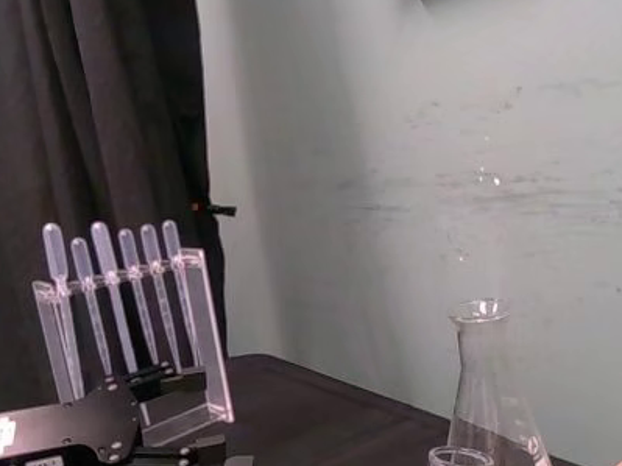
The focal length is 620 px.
the point at (272, 315) z distance from camera: 1.44 m
dist the point at (523, 142) to the point at (198, 45): 0.70 m
the point at (443, 108) camera range: 0.87 m
the point at (175, 117) depth from viewpoint: 1.18 m
